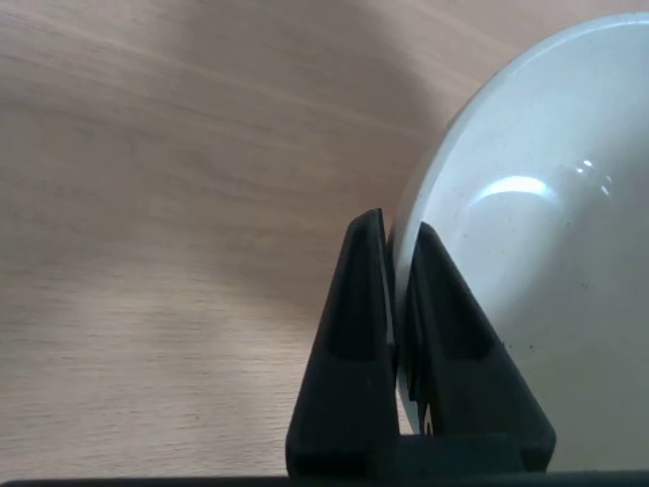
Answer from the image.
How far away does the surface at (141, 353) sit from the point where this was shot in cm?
13.7cm
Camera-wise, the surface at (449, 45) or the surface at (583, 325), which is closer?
the surface at (583, 325)
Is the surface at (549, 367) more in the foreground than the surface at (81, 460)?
no
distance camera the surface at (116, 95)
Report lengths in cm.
15.0cm
